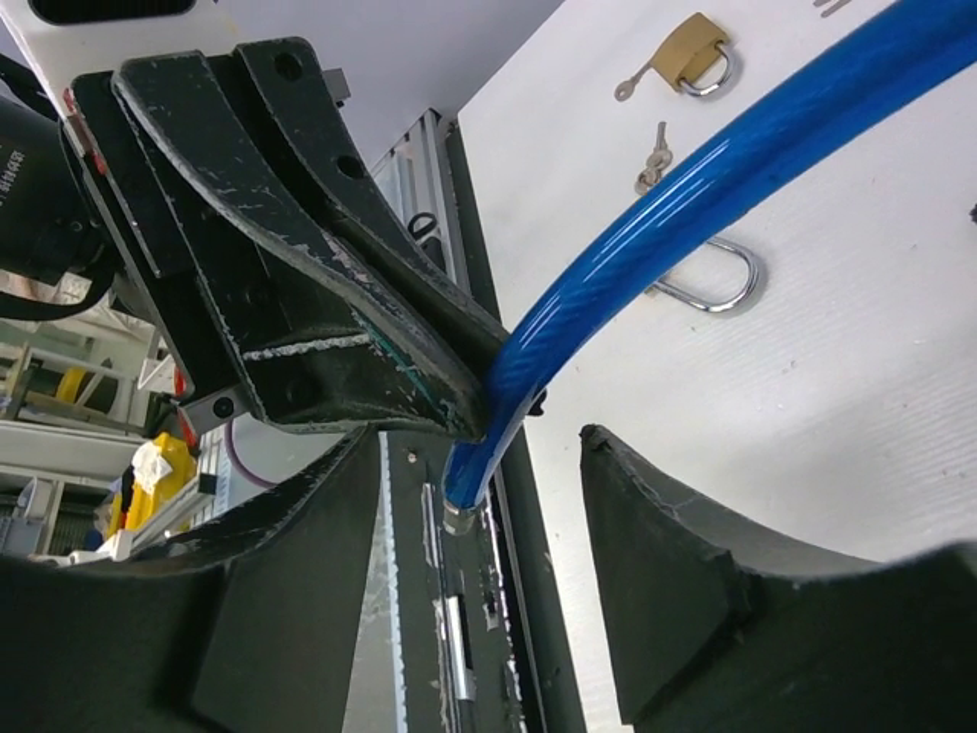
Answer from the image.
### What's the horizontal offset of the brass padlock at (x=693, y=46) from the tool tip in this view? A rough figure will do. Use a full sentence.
Laterally, the brass padlock at (x=693, y=46) lies away from the gripper tips by 15 centimeters right.

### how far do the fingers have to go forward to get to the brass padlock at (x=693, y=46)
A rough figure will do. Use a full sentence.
The gripper's remaining advance to be level with the brass padlock at (x=693, y=46) is 37 centimeters.

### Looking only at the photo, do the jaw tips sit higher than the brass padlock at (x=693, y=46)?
No.

